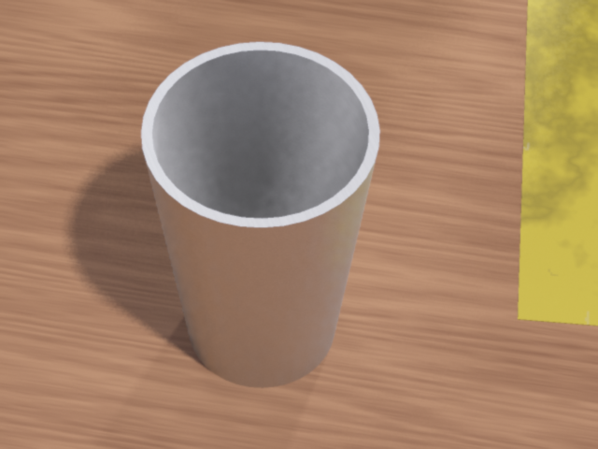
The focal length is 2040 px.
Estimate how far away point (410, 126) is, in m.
0.70
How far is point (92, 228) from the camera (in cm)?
67.6
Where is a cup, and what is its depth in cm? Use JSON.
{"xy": [261, 165], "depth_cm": 62.8}
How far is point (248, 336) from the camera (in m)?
0.61
